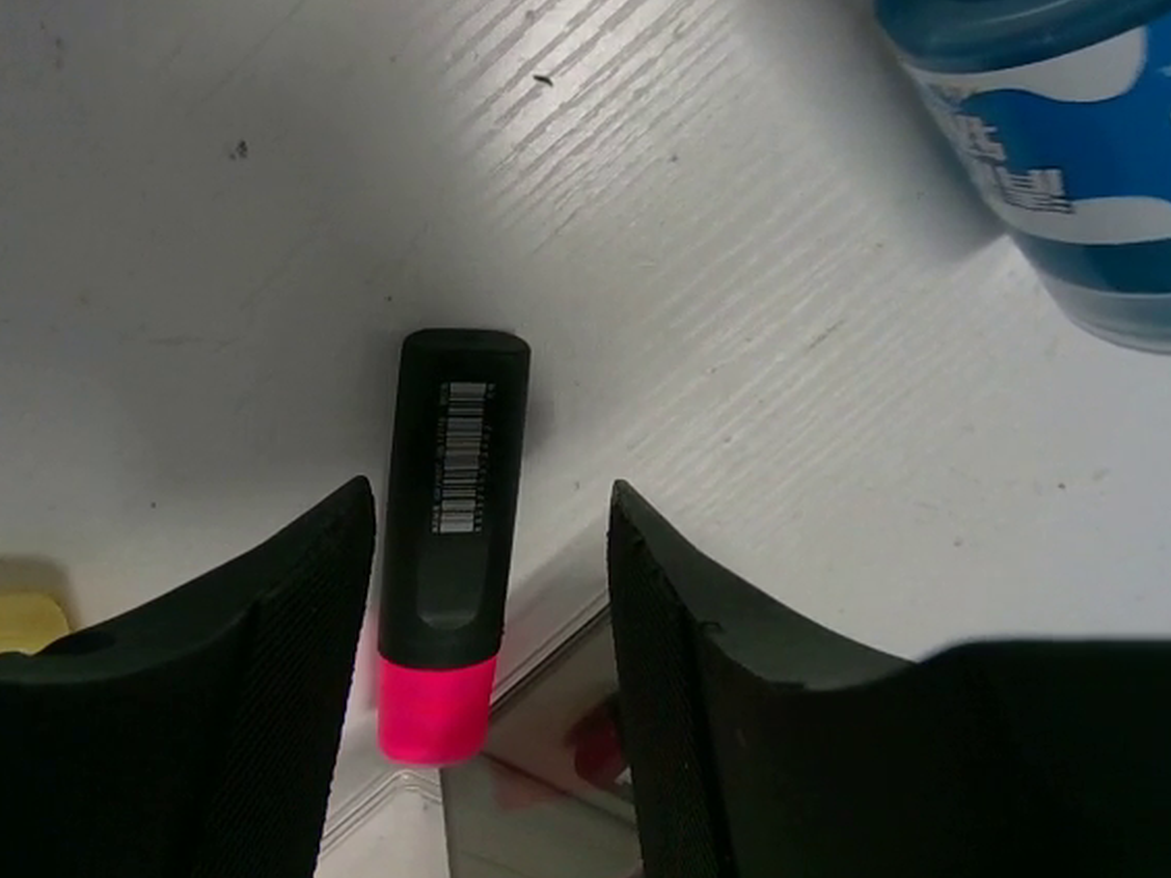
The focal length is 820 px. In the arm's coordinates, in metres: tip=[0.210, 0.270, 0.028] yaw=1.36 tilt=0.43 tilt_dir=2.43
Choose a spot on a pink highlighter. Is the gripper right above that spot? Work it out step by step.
Pink highlighter: pixel (453, 482)
Spot straight below the gripper: (480, 473)
Error right in the picture ≈ -0.006 m
Error up in the picture ≈ -0.001 m
Picture right, in the arm's axes = (cos(yaw), sin(yaw)) = (cos(1.36), sin(1.36)) = (0.209, 0.978)
Picture up, in the arm's axes = (-sin(yaw), cos(yaw)) = (-0.978, 0.209)
Move = error right × picture right + error up × picture up = -0.006 × (0.209, 0.978) + (-0.001) × (-0.978, 0.209) = (0.000, -0.006) m
New position = tip + move = (0.210, 0.270) + (0.000, -0.006) = (0.210, 0.264) m
Length of the move = √(0.000² + (-0.006)²) = 0.006 m
Lined up (within 0.02 m)? 0.006 < 0.02, so yes
